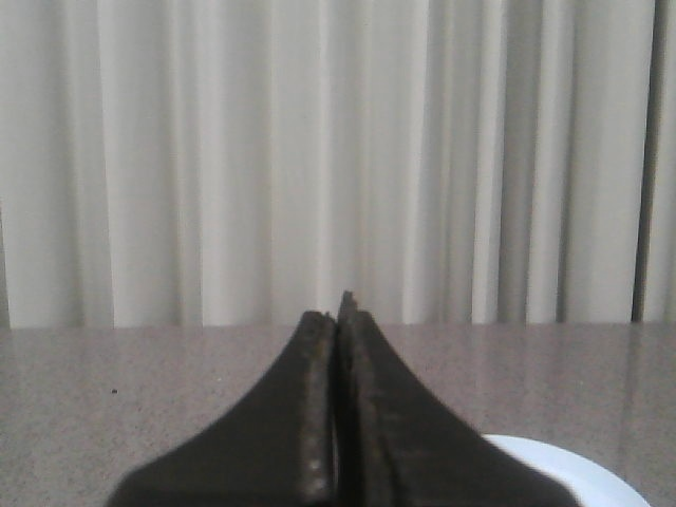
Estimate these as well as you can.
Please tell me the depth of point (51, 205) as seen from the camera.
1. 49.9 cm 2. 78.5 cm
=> 2
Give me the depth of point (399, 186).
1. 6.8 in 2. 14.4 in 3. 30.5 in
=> 3
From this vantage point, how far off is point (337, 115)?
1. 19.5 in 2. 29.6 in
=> 2
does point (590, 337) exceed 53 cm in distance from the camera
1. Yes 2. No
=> 1
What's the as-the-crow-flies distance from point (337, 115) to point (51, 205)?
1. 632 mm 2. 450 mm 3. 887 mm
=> 2
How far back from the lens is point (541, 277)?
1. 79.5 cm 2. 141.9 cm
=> 1
